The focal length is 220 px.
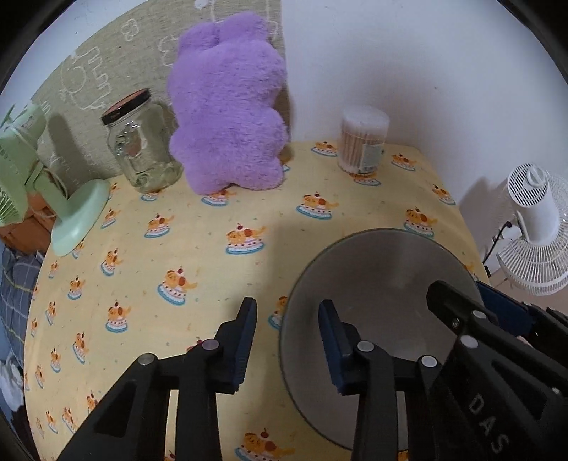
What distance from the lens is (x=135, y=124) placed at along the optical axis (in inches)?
7.03

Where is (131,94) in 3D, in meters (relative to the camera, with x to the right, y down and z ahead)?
(-0.203, -0.202, 0.178)

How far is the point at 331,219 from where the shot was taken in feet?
0.71

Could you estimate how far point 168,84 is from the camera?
6.60 inches

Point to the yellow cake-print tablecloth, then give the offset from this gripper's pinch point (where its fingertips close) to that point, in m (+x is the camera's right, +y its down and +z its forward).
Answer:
(199,248), offset (-0.087, -0.034, 0.078)

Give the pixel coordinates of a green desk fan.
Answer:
(67,213)

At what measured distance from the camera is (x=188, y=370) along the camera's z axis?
0.200ft

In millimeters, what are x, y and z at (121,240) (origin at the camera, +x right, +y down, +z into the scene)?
(-214, -10, 225)

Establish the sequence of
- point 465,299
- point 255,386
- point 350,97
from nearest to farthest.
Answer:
point 465,299
point 255,386
point 350,97

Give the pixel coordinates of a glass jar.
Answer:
[138, 142]

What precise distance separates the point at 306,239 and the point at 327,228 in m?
0.03

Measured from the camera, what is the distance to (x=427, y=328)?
0.382 ft

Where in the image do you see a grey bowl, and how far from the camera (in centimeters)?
(383, 277), 13.0 centimeters

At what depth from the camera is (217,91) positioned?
157mm

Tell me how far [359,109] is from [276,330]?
258 millimetres

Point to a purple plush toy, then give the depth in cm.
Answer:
(227,117), 17.1 cm

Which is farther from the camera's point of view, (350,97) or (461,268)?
(350,97)

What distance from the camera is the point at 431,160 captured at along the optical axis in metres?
0.32

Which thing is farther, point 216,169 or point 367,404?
point 216,169

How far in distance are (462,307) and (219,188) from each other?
0.828ft

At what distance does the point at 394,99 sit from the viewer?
0.779ft

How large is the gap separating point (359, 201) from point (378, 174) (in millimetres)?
61
